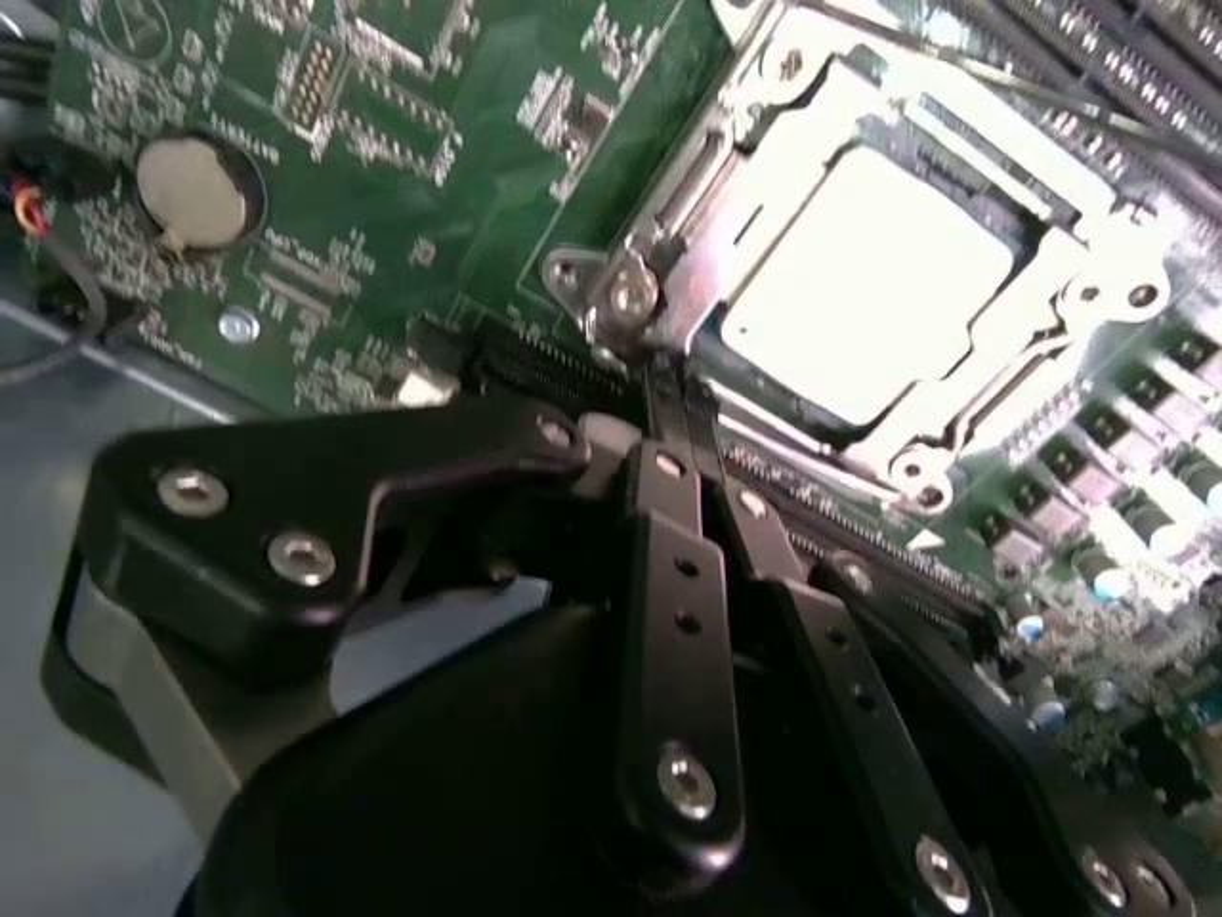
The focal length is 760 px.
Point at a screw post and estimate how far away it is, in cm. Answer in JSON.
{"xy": [625, 291], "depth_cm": 14.2}
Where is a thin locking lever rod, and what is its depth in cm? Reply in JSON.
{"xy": [692, 172], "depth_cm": 13.0}
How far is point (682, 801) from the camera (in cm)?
6.2
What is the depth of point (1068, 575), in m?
0.178
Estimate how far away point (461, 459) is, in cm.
9.5
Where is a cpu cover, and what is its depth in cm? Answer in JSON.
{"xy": [1070, 325], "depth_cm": 14.1}
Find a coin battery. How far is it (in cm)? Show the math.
Position in the image: (197, 191)
Opposite edges: (146, 215), (250, 163)
Apparent size = √((250 - 146)² + (215 - 163)²) = 116 px
True size ≈ 2.2 cm
Depth = focal length · true size / apparent size = 760 · 2.2 / 116 = 14.4 cm
